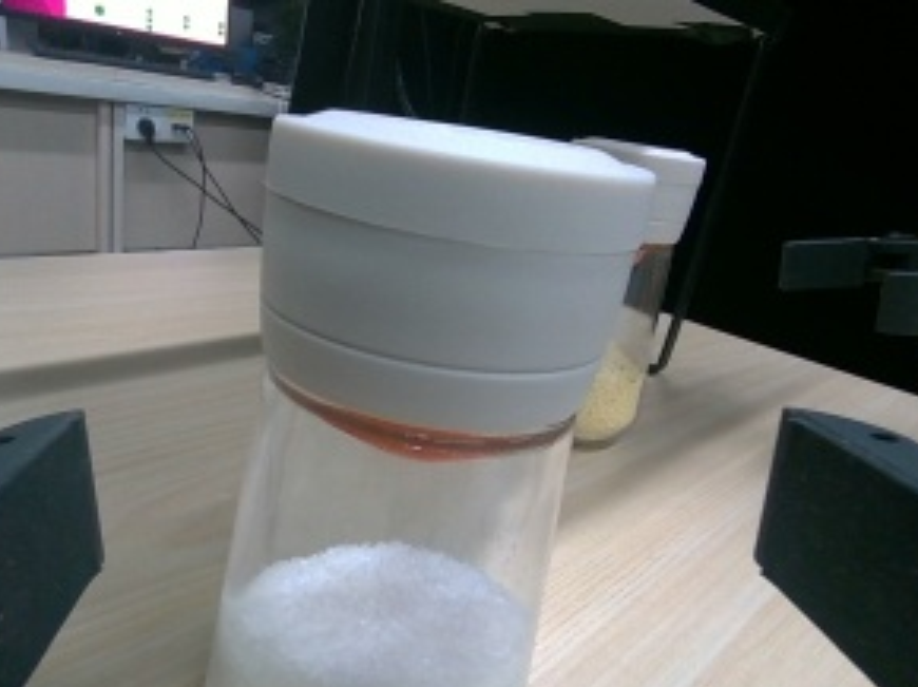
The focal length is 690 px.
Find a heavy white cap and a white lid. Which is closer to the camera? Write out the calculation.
Heavy white cap: at (451, 232), depth: about 10.4 cm
White lid: at (679, 169), depth: about 35.1 cm
Compare the depths: 10.4 < 35.1
Answer: heavy white cap
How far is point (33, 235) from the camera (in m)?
1.53
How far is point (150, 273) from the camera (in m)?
0.61
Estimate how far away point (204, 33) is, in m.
1.90
